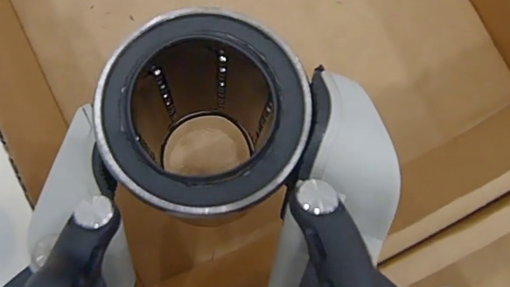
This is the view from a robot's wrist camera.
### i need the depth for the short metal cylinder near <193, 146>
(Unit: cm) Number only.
19.2

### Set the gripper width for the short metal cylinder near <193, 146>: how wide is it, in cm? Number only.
5.4

